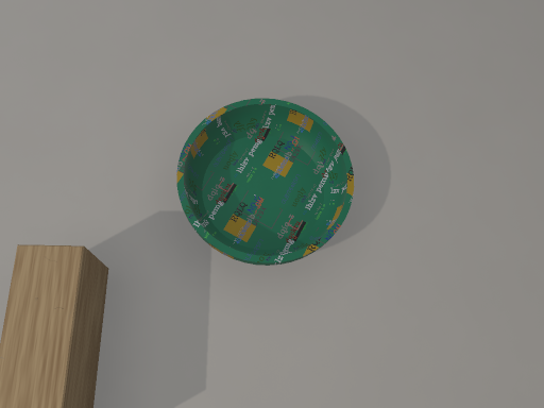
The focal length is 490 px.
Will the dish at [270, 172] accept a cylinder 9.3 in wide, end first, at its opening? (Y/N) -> N
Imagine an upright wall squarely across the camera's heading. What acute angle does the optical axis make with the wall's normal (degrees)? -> 70
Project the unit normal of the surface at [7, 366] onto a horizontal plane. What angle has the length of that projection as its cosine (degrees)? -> 90
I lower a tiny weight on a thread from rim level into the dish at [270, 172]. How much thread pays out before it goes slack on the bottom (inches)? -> 1.1
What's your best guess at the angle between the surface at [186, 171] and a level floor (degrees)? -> 76
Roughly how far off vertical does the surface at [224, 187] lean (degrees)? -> 90
